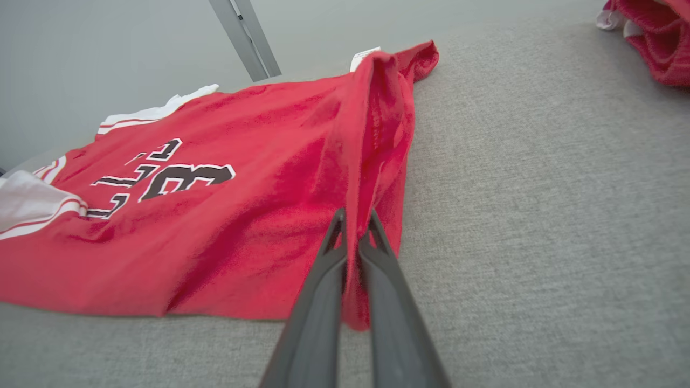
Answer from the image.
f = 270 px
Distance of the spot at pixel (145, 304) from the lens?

about 6 inches

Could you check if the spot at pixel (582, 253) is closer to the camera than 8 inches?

yes

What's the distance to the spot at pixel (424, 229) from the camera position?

about 5 inches

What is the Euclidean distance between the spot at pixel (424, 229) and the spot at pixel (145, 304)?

about 6 inches

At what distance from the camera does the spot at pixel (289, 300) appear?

about 5 inches

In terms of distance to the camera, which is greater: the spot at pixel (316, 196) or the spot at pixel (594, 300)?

the spot at pixel (316, 196)

